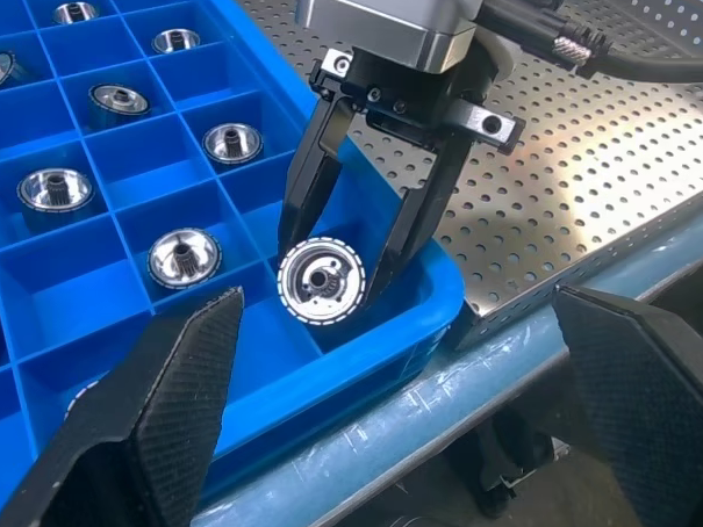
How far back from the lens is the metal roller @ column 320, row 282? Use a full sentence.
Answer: The z-distance from the camera to the metal roller @ column 320, row 282 is 19.2 cm.
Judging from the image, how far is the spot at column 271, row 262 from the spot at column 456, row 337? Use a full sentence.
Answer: Between the spot at column 271, row 262 and the spot at column 456, row 337, the distance is 10.4 cm.
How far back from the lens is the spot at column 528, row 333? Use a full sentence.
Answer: The spot at column 528, row 333 appears at a camera distance of 26.5 cm.
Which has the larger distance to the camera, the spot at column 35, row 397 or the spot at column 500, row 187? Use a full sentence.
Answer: Out of the spot at column 35, row 397 and the spot at column 500, row 187, the one further from the camera is the spot at column 500, row 187.
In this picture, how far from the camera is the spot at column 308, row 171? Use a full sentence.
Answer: The depth at the spot at column 308, row 171 is 19.0 cm.
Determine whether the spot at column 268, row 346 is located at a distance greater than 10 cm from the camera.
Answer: Yep
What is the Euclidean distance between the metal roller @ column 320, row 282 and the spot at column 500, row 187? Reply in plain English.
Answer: Straight-line distance, the metal roller @ column 320, row 282 to the spot at column 500, row 187: 17.1 cm.
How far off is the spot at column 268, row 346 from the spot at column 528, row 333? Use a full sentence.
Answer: The actual distance between the spot at column 528, row 333 and the spot at column 268, row 346 is close to 14.9 cm.
